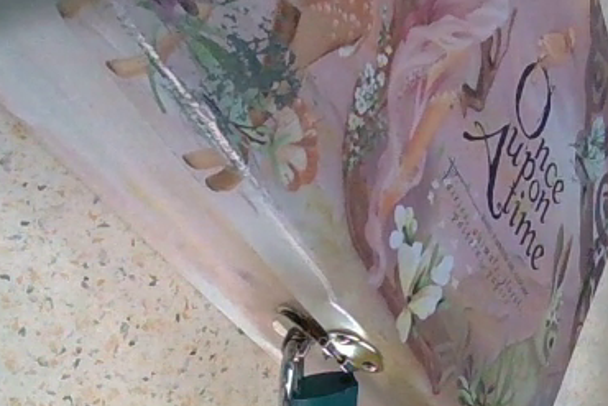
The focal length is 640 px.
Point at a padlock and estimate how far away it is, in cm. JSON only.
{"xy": [317, 403], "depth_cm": 20.1}
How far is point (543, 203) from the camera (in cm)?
23.5
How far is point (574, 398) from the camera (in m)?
0.520
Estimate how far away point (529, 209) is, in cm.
22.8
